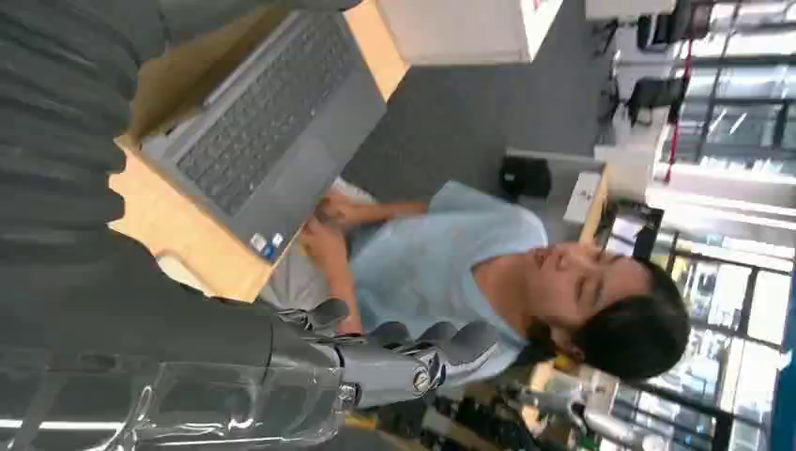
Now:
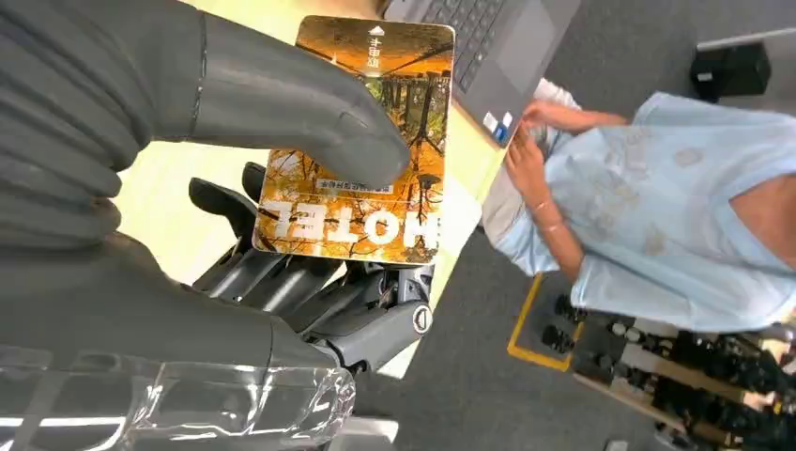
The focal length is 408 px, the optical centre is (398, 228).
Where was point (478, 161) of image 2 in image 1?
[243, 276]
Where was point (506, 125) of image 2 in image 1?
[275, 244]
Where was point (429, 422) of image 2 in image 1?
out of view
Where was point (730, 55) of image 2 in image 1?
[526, 165]
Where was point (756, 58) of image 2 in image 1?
[541, 171]
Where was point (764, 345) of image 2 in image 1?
[522, 411]
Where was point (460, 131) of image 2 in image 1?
[225, 249]
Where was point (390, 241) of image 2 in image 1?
out of view
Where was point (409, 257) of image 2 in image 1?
out of view
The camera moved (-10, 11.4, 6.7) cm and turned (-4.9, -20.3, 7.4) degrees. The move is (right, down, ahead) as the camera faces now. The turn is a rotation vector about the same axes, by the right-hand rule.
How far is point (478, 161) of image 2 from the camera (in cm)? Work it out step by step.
Match in image 1: (243, 276)
Lens distortion: small
Without the rotation = (243, 276) rotated by (4.9, 20.3, -7.4) degrees = (399, 248)
Parallax in y = 248 − 161 = 87 px
Pixels from centre = 248 − 228 = 20 px
Depth = (focal length × move down − pixels from centre × move ahead) ÷ parallax = (408 × 11.4 − 20 × 6.7) ÷ 87 = (4651.2 − 134) ÷ 87 = 4517.2 ÷ 87 = 51.9 cm
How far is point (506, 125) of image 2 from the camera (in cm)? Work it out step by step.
Match in image 1: (275, 244)
Lens distortion: small
Without the rotation = (275, 244) rotated by (4.9, 20.3, -7.4) degrees = (424, 215)
Parallax in y = 215 − 125 = 90 px
Pixels from centre = 215 − 228 = -13 px
Depth = (focal length × move down − pixels from centre × move ahead) ÷ parallax = (408 × 11.4 − (-13) × 6.7) ÷ 90 = (4651.2 − (-87.1)) ÷ 90 = 4738.3 ÷ 90 = 52.6 cm
